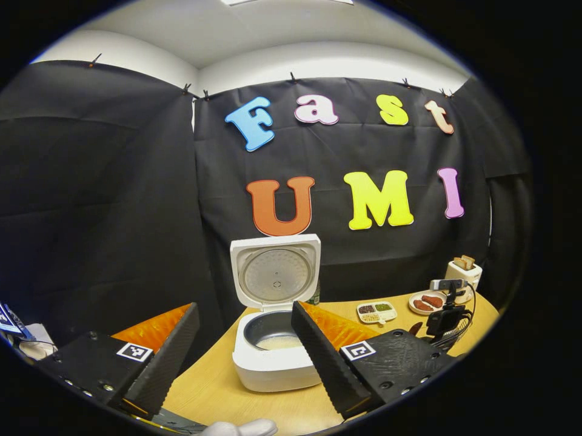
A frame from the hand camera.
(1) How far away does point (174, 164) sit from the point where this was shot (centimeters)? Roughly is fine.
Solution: 74 cm.
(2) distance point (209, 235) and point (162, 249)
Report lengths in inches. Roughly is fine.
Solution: 11 in.
